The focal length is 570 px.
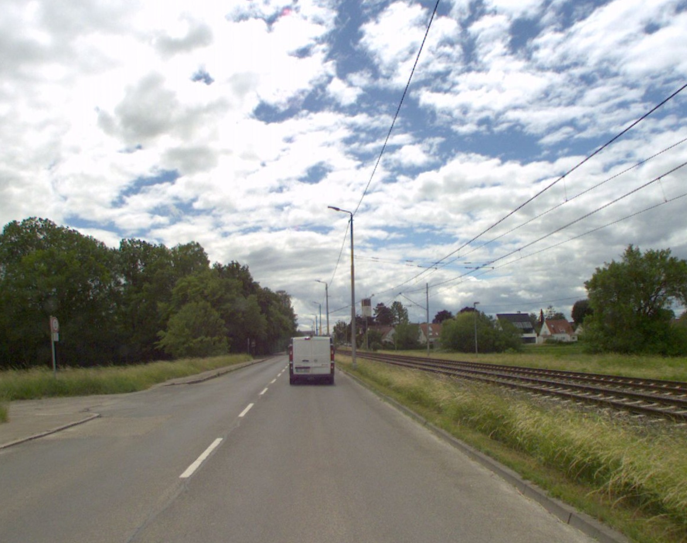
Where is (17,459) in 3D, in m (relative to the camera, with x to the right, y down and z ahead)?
(-4.83, 2.73, 7.79)

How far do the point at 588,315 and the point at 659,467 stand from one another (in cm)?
5048

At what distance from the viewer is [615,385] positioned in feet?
64.4

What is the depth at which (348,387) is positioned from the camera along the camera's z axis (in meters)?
20.5

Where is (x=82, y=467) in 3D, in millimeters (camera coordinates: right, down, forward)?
(-3508, 2573, 7106)

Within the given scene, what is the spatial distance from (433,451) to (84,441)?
235 inches

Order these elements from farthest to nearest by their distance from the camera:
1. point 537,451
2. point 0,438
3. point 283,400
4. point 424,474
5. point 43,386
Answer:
point 43,386 > point 283,400 > point 0,438 > point 537,451 > point 424,474

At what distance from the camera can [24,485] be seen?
6.18 metres

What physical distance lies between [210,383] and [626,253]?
113 ft

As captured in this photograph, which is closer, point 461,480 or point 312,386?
point 461,480

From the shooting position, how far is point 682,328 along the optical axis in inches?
1707

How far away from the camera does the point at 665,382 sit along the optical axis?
64.5ft

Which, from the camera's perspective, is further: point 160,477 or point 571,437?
point 160,477

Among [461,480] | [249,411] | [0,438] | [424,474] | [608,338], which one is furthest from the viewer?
[608,338]

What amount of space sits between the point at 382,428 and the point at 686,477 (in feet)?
21.6

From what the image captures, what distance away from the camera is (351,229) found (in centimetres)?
3274

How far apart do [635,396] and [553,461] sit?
1033 centimetres

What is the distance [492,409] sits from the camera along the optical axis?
8.41 meters

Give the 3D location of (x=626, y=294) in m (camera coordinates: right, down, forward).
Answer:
(21.80, 2.00, 46.13)

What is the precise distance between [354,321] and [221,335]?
49.2 meters

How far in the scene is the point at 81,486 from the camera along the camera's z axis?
612 centimetres

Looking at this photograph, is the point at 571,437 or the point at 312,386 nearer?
the point at 571,437

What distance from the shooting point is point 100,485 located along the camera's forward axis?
6.14 meters
